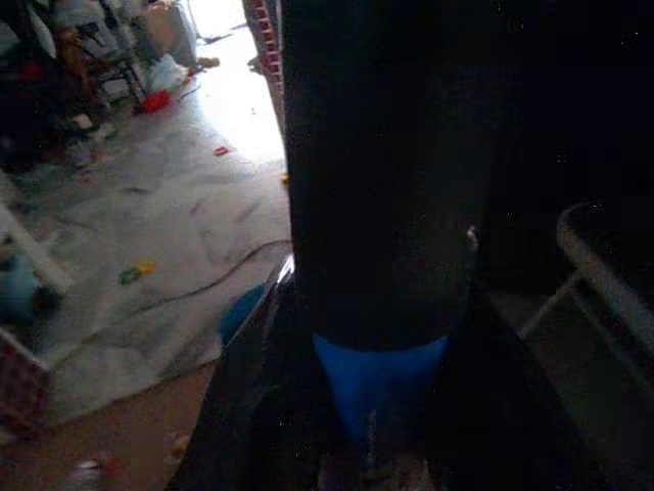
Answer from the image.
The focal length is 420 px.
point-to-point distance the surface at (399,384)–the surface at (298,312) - 1.8 centimetres
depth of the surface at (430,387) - 6.3 centimetres
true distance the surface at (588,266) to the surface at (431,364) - 67.6 centimetres
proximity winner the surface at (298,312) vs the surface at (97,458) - the surface at (298,312)
